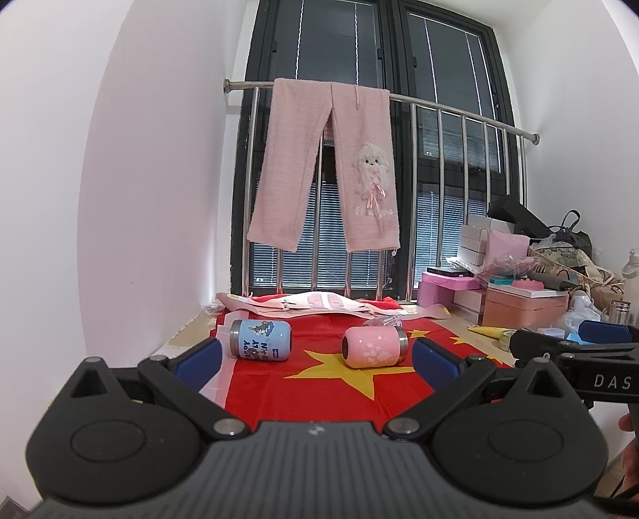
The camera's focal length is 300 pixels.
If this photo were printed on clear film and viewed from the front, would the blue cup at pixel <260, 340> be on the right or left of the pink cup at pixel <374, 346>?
Left

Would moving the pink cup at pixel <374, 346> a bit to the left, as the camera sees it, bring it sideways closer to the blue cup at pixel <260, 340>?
Yes

